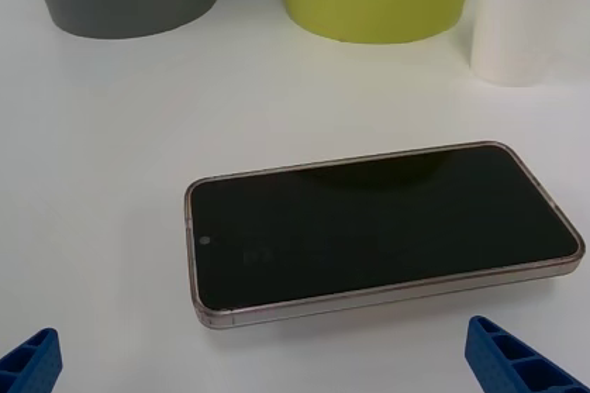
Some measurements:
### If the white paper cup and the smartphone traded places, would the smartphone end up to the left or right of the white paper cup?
Right.

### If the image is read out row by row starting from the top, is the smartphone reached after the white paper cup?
Yes.

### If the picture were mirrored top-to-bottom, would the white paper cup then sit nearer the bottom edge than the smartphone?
Yes.

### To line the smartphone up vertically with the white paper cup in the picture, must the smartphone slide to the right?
Yes.

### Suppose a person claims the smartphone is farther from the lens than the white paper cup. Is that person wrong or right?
Wrong.

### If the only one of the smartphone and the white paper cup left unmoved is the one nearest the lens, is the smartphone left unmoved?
Yes.

